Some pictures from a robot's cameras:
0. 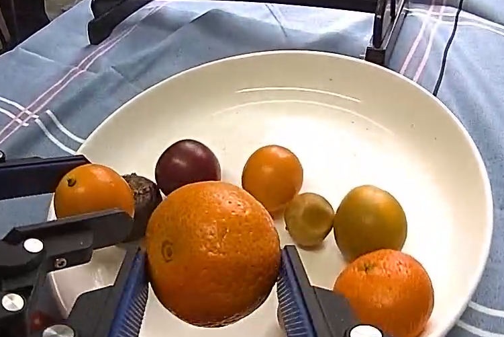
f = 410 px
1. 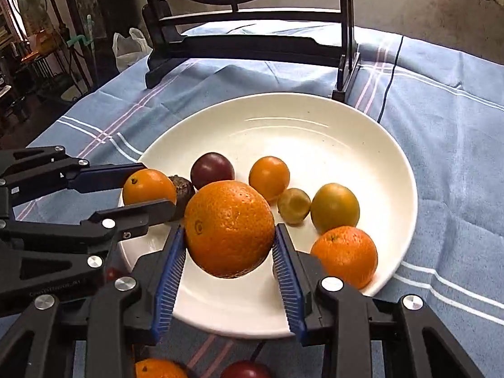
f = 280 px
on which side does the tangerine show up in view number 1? Right.
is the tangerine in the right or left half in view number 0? Right.
